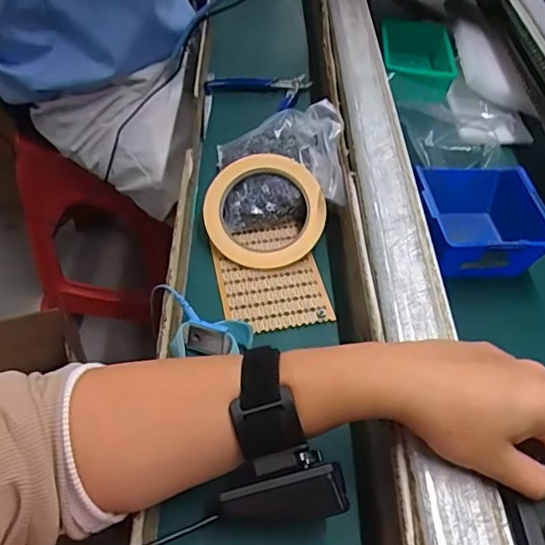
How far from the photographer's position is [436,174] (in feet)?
1.991

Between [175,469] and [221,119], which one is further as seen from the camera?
[221,119]

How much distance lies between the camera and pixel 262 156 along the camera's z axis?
1.623 feet

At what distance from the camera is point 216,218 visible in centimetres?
47.6

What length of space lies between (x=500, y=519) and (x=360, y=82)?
16.82 inches

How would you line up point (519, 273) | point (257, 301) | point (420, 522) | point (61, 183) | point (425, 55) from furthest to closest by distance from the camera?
point (61, 183), point (425, 55), point (519, 273), point (257, 301), point (420, 522)

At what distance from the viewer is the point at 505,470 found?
0.279 m

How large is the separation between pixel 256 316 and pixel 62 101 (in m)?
0.560

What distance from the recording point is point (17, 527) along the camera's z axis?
0.263 meters

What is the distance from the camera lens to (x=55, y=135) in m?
0.851

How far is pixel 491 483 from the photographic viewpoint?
29.7 centimetres

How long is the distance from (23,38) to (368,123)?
538 mm

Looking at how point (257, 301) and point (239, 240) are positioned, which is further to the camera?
point (239, 240)

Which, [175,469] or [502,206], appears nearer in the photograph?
[175,469]

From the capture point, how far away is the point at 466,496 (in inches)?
11.30

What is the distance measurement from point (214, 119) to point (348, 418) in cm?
43.7

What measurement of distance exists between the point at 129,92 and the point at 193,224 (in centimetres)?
40.1

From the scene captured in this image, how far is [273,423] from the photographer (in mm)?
289

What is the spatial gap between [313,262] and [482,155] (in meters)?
0.337

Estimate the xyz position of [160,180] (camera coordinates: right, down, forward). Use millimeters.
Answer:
(-162, -133, 780)

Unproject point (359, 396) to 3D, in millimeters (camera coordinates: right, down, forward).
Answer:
(46, 65, 281)

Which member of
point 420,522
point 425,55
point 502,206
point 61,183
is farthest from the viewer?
point 61,183

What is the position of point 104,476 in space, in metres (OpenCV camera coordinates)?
(-0.088, 0.106, 0.280)
